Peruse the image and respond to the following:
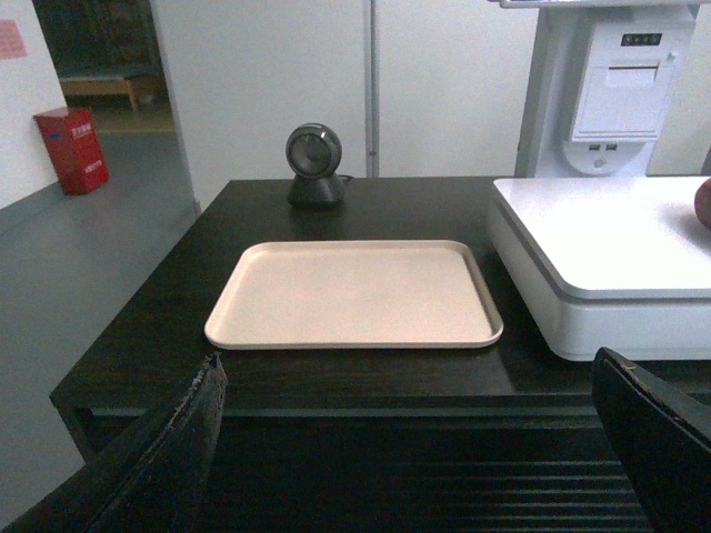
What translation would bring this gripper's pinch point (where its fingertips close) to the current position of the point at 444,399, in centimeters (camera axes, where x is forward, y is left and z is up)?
(28.3, -5.8, -8.4)

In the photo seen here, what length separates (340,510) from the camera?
1.468 feet

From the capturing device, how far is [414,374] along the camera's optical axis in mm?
406

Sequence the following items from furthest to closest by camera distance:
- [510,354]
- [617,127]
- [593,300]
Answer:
[617,127] → [510,354] → [593,300]

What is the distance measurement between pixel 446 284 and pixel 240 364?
253mm

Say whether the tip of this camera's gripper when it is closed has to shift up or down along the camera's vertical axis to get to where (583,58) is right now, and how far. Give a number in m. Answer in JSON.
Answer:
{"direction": "up", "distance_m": 0.302}

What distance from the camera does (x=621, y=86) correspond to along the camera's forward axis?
22.79 inches

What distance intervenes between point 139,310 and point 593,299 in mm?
467

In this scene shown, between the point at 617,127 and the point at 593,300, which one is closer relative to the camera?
the point at 593,300

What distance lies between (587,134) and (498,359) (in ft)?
1.241

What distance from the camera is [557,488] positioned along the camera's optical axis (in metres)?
0.433

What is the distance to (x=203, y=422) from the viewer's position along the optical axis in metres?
0.089

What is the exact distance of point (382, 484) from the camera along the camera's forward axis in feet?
1.412

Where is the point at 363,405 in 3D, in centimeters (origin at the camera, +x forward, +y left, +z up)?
(38.8, 0.3, -11.3)

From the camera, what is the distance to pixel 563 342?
0.387 meters

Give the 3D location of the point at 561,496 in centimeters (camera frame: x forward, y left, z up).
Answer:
(44.0, -19.3, -22.0)

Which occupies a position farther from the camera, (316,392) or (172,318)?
(172,318)

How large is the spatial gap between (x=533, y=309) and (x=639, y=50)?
1.263ft

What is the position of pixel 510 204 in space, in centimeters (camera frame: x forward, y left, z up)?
(52.0, -16.7, 8.3)

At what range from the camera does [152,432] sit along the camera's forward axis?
0.246 ft

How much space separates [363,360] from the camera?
0.425 metres

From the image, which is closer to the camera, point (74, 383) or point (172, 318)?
point (74, 383)

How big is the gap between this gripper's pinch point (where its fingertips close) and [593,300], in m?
0.325

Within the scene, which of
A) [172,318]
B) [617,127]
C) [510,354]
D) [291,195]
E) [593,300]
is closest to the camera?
[593,300]

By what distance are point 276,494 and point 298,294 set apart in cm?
21.4

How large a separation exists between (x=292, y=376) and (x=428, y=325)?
0.149 m

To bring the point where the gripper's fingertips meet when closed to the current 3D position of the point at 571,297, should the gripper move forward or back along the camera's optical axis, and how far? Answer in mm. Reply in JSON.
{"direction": "forward", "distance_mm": 277}
